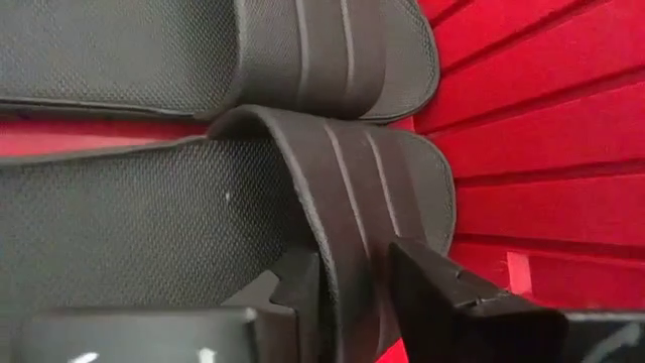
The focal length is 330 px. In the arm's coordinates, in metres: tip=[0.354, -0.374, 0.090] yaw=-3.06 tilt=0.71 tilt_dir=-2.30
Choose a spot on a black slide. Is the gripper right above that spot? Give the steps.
Black slide: at (146, 226)
Spot straight below the gripper: (354, 239)
Error right in the picture ~ -0.058 m
Error up in the picture ~ 0.003 m
Picture right, in the arm's axes = (cos(yaw), sin(yaw)) = (cos(-3.06), sin(-3.06)) = (-0.997, -0.082)
Picture up, in the arm's axes = (-sin(yaw), cos(yaw)) = (0.082, -0.997)
Move = error right * picture right + error up * picture up = -0.058 * (-0.997, -0.082) + 0.003 * (0.082, -0.997) = (0.058, 0.002) m
Target = tip + move = (0.354, -0.374) + (0.058, 0.002) = (0.412, -0.372) m
Length of the move = sqrt(0.058**2 + 0.002**2) = 0.058 m
Lined up (within 0.02 m)? 0.058 >= 0.02, so no
